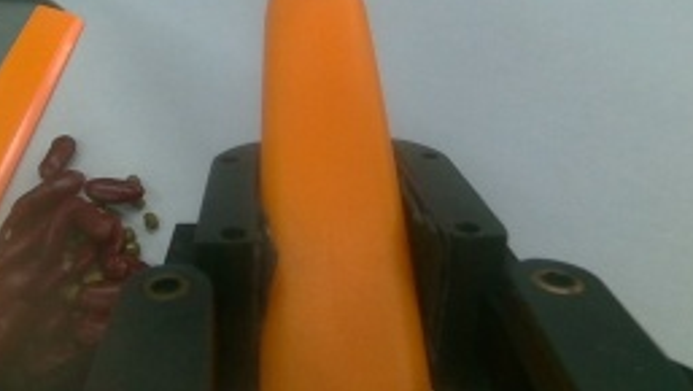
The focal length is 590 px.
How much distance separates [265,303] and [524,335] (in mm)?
33

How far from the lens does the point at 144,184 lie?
163mm

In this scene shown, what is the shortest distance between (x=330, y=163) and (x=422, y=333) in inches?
1.17

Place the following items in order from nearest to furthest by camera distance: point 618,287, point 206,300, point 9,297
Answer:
point 206,300
point 9,297
point 618,287

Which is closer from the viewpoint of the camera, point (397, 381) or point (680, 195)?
point (397, 381)

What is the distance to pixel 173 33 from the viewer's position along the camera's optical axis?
20.4 cm

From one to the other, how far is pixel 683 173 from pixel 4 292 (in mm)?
204

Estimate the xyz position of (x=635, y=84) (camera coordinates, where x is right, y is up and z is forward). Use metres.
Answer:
(0.105, 0.041, 0.228)

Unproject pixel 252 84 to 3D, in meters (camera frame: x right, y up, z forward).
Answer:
(-0.032, 0.037, 0.194)

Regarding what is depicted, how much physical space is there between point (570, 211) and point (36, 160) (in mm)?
159

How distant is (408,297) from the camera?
0.082m

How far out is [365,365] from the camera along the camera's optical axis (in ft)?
0.244

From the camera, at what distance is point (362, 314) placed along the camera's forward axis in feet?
0.259

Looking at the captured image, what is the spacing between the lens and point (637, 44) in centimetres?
24.4

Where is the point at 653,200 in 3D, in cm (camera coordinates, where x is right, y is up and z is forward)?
(9.4, -0.1, 19.4)

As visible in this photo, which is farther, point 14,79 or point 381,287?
point 14,79

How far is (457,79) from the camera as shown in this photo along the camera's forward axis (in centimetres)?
21.3

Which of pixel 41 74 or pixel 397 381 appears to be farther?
pixel 41 74

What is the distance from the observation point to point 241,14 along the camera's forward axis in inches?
8.49

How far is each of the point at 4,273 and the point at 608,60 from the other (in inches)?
8.64

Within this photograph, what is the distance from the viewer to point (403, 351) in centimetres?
7.6

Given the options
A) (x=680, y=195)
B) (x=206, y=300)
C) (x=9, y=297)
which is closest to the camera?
(x=206, y=300)

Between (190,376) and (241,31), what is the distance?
0.175m
